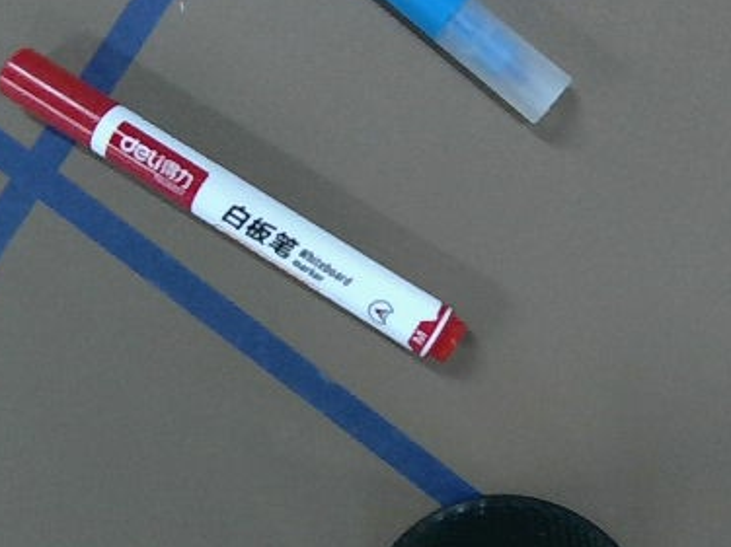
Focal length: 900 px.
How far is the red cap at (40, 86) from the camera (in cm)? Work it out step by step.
Physical size ≈ 3.0 cm
Opposite edges: (4, 64), (96, 122)
Size in the image = √((96 − 4)² + (122 − 64)²) = 109 px
Depth = focal length × physical size ÷ size in the image = 900 × 3.0 ÷ 109 = 24.8 cm
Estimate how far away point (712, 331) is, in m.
0.245
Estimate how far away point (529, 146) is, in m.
0.246
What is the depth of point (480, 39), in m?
0.235
